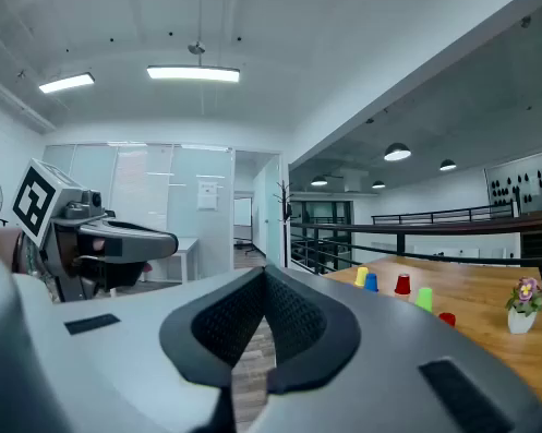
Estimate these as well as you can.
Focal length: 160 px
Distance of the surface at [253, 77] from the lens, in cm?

Estimated at 228.9 cm.

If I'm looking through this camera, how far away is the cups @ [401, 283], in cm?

About 56.8 cm from the camera.

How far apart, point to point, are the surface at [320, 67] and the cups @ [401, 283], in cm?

Around 278.6 cm.

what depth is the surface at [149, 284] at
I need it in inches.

Roughly 90.2 in.

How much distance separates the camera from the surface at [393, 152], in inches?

It's roughly 94.0 in from the lens.

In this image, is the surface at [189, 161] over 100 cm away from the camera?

Yes

